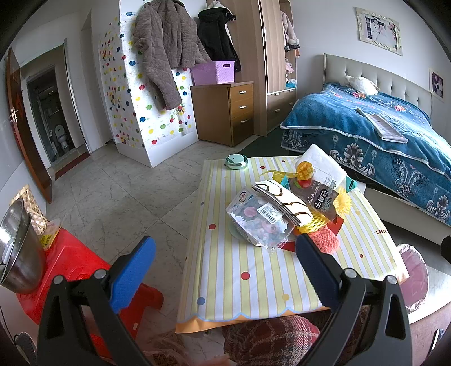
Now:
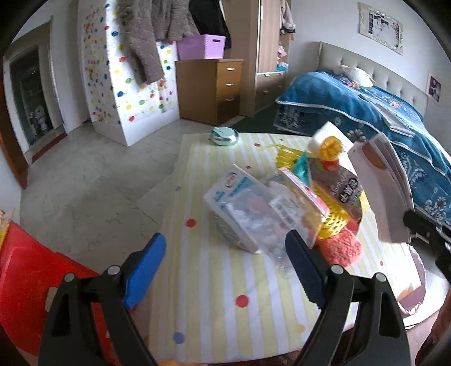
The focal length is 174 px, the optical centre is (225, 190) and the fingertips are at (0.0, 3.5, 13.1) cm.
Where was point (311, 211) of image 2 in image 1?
[287, 213]
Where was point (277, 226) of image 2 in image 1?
[264, 223]
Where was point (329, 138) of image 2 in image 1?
[302, 163]
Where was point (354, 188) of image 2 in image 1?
[326, 196]
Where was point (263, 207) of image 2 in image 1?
[253, 212]
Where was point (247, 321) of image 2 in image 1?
[248, 289]
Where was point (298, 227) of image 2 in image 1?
[278, 222]
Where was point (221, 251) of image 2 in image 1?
[232, 244]
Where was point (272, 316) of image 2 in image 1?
[266, 287]
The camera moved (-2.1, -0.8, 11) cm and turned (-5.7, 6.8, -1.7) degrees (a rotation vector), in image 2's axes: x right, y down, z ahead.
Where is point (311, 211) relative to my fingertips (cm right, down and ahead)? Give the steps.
Match in image 1: (287, 213)
Lens distortion: too large to triangulate
Depth ≈ 16.0 cm
Right of the camera ≈ 8.8 cm
Down from the camera ≈ 2.1 cm
From the fingertips = (right, down, depth) − fingertips = (8.8, 2.1, 16.0) − (0.0, 3.5, 13.1) = (8.8, -1.4, 2.9) cm
Would the fingertips close on that exact spot? no
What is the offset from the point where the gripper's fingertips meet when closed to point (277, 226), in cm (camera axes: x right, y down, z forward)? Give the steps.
Match in image 1: (264, 223)
Lens distortion: small
With the camera's turn undone = (264, 223) rotated by (5.7, -6.8, 1.7) degrees = (242, 206)
Disparity in x = 242 − 277 = -35 px
Pixels from centre = 242 − 225 = 17 px
Depth = (focal length × move right − pixels from centre × move ahead) / disparity = (174 × (-2.1) − 17 × 11) / (-35) = (-365.4 − 187) / (-35) = -552.4 / (-35) = 15.8 cm
Right of the camera ≈ 5.0 cm
Down from the camera ≈ 3.4 cm
From the fingertips = (right, down, depth) − fingertips = (5.0, 3.4, 15.8) − (0.0, 3.5, 13.1) = (5.0, -0.1, 2.7) cm
Would the fingertips close on that exact spot? no
